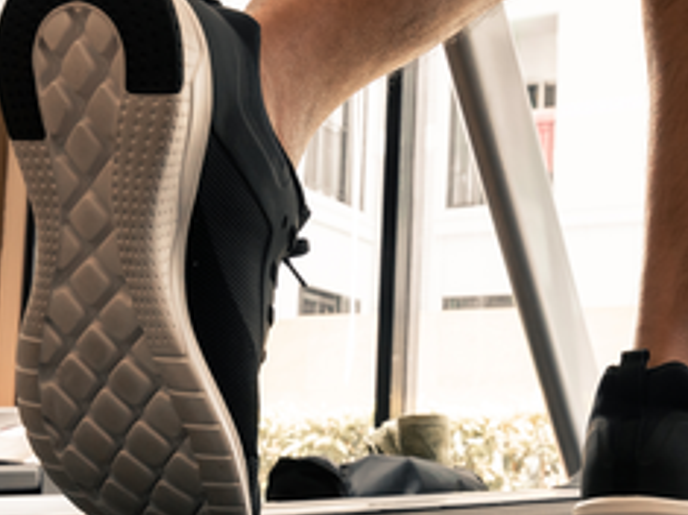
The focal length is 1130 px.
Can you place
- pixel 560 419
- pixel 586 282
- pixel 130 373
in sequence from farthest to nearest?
pixel 586 282 > pixel 560 419 > pixel 130 373

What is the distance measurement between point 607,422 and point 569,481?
1.42 m

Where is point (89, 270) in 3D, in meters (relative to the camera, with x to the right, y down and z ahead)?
(-0.14, 0.01, 0.64)

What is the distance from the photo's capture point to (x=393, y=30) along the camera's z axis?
34.0 inches

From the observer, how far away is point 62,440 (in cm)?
65

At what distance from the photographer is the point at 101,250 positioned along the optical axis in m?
0.63

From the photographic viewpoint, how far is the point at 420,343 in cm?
417

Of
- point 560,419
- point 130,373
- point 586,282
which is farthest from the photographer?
point 586,282

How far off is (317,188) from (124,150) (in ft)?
12.4

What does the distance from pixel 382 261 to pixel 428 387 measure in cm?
50

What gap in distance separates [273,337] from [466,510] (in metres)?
2.79

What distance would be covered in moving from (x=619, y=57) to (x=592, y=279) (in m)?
0.81

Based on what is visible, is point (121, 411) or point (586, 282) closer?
point (121, 411)

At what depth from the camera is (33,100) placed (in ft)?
2.17

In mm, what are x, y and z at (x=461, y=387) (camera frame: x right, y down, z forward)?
(430, 477, 4065)

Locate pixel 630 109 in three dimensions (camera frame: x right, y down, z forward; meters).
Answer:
(1.03, -0.52, 4.04)

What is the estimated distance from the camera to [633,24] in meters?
4.19

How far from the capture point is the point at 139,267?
0.62 metres

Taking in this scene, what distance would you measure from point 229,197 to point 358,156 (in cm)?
372

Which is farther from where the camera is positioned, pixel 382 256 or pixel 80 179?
pixel 382 256

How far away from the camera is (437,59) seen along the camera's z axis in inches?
172

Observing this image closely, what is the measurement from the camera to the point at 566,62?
13.7 ft

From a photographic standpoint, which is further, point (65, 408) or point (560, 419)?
point (560, 419)
